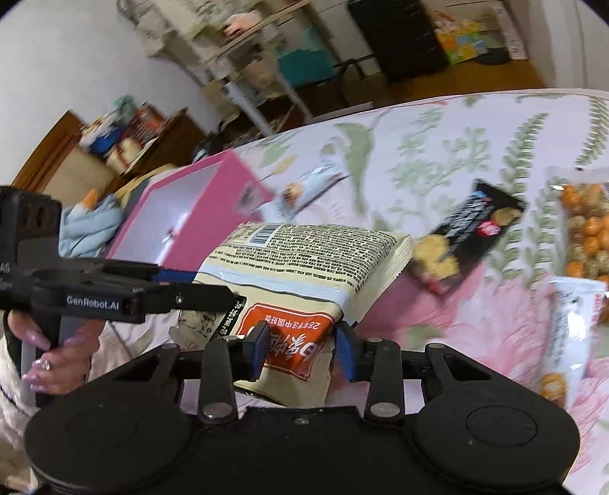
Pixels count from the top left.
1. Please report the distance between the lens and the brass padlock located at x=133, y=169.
Brass padlock not found.
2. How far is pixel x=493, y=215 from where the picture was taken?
20.9 centimetres.
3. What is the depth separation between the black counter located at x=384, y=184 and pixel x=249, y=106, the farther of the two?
Not in view.
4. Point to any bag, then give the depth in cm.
x=305, y=267, 16.2 centimetres
